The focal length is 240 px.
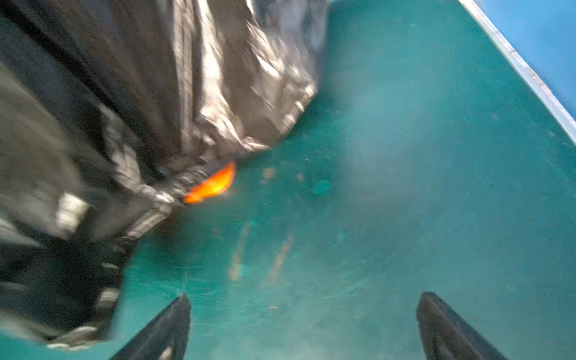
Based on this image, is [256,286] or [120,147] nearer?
[120,147]

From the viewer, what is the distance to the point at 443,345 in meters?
0.076

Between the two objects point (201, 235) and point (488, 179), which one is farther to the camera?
point (201, 235)

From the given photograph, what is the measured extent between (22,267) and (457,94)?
393mm

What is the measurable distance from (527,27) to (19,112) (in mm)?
469

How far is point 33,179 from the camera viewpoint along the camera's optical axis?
0.143m

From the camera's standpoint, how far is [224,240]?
0.878 ft

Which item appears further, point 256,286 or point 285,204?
point 285,204

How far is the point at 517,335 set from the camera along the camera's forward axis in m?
0.169

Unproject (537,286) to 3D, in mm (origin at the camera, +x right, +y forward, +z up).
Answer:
(189, 177, -75)

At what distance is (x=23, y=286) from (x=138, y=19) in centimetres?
16.5

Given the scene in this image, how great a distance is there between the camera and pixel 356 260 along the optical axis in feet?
0.725

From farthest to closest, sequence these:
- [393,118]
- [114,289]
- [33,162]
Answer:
1. [393,118]
2. [114,289]
3. [33,162]

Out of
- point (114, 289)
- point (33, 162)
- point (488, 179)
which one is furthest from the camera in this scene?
point (488, 179)

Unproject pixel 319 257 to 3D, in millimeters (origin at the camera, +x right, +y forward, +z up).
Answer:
(31, 231, -69)

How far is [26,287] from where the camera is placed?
154 mm

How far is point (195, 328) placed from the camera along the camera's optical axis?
0.777 feet

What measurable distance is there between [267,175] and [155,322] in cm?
21.2

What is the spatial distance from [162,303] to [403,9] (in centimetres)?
47.4

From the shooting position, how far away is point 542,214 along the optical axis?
19.4cm

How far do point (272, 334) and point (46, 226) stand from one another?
18.0cm

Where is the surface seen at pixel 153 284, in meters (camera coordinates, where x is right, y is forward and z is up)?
(-0.145, 0.269, -0.106)

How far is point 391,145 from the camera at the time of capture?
0.849 ft
